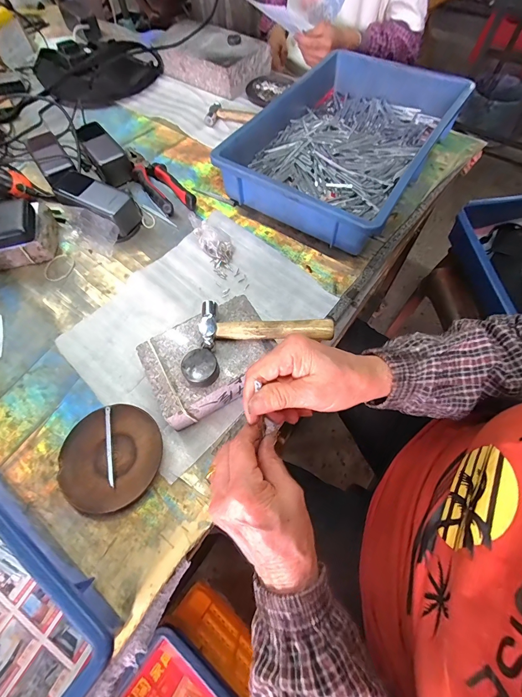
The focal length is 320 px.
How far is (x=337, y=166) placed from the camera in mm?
588

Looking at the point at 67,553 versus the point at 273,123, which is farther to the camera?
the point at 273,123

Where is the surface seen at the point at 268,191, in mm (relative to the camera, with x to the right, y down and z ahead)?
(11, -239, 492)

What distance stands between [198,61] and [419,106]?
49.2cm

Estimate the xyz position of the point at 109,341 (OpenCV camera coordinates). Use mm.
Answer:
(-211, -10, 448)

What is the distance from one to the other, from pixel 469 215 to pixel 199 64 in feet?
2.206

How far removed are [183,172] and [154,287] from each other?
0.292m

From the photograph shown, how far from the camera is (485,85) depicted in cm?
151.6

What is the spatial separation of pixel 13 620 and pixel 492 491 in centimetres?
44.1

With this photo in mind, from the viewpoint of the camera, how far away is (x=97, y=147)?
0.578 m

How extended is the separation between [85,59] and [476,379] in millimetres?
1078

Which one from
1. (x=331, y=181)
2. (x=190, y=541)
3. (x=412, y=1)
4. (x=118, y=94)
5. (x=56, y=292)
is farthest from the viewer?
(x=412, y=1)

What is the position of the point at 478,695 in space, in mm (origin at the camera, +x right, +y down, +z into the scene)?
(118, 187, 174)

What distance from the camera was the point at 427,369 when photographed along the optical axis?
277 millimetres

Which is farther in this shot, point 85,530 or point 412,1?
point 412,1

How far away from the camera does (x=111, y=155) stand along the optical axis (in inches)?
22.37

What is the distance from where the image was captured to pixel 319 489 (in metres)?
0.472

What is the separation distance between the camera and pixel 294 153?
0.611 m

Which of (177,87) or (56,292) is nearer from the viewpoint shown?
(56,292)

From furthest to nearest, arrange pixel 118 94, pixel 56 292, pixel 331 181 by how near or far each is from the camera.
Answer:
1. pixel 118 94
2. pixel 331 181
3. pixel 56 292

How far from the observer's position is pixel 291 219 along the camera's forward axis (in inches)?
20.61

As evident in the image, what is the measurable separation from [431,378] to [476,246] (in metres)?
0.461

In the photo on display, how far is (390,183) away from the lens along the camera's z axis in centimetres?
55.4
